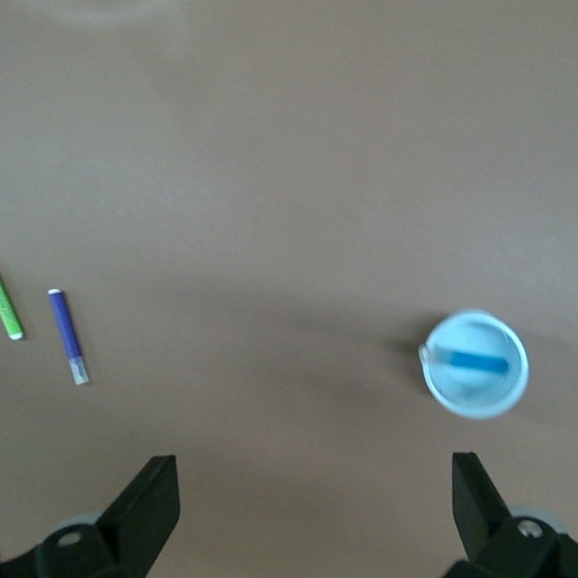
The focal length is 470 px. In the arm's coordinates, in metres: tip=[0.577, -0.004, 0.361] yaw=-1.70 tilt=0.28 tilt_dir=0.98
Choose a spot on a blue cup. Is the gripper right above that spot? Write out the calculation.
Blue cup: at (440, 382)
Spot straight below the gripper: (415, 346)
Offset right in the image ≈ 0.028 m
Offset up in the image ≈ -0.032 m
Image right, in the arm's axes = (cos(yaw), sin(yaw)) = (cos(-1.70), sin(-1.70)) = (-0.129, -0.992)
Image up, in the arm's axes = (-sin(yaw), cos(yaw)) = (0.992, -0.129)
Move = offset right · image right + offset up · image up = 0.028 · (-0.129, -0.992) + (-0.032) · (0.992, -0.129) = (-0.035, -0.024) m
Goal = tip + move = (0.577, -0.004) + (-0.035, -0.024) = (0.542, -0.028) m
Distance to move = √((-0.035)² + (-0.024)²) = 0.042 m
Lined up (within 0.02 m)? 0.042 ≥ 0.02, so no
